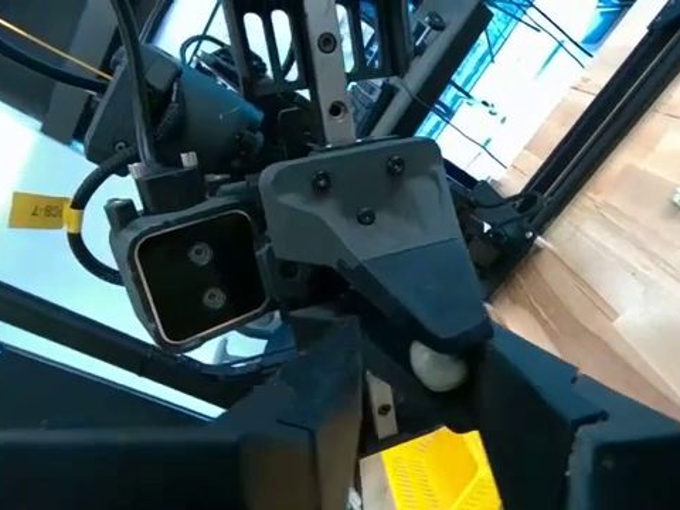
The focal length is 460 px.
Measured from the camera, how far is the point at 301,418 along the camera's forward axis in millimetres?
61

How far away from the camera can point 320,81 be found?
0.487 ft

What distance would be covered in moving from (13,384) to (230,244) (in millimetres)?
2483

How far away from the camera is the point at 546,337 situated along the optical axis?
46.4cm

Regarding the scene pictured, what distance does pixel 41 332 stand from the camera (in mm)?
591

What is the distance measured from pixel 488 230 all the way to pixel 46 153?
3.642 metres

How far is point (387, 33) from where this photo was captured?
0.159 metres

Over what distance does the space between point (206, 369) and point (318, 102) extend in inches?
21.59

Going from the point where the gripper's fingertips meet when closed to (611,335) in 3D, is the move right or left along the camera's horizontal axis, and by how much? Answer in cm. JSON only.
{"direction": "right", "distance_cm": 22.6}

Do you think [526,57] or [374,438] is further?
[526,57]

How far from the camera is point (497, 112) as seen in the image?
2875 mm

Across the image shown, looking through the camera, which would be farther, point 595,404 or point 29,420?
point 29,420

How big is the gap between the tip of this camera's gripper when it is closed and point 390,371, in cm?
2.3

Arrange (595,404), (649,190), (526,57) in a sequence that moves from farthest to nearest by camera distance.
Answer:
1. (526,57)
2. (649,190)
3. (595,404)

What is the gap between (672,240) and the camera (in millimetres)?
382

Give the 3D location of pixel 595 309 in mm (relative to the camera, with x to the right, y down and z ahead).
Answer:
(247, 53, 423)

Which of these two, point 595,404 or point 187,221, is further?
point 187,221

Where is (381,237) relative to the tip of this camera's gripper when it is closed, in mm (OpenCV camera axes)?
(-7, -23, 18)

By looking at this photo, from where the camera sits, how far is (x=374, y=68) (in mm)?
163

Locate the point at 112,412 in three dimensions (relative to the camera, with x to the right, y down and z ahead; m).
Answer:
(-1.117, 0.780, 2.337)

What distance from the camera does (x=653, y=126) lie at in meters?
0.464

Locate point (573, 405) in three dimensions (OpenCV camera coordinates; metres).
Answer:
(0.032, 0.021, 0.061)

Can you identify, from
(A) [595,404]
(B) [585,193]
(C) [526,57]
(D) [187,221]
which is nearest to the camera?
(A) [595,404]

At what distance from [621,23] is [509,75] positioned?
268.1 centimetres

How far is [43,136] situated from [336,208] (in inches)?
154.64

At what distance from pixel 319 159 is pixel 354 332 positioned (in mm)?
66

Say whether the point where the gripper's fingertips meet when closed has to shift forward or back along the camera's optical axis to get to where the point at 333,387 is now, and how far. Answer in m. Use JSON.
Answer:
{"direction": "back", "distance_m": 0.037}
